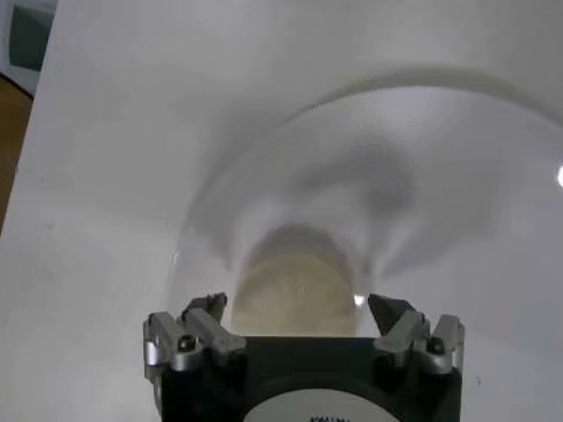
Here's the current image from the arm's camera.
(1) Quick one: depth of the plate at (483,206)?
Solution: Approximately 24.3 cm.
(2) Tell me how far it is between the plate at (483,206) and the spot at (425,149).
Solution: Approximately 5.3 cm.
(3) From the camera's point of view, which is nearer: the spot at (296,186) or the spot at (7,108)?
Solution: The spot at (296,186).
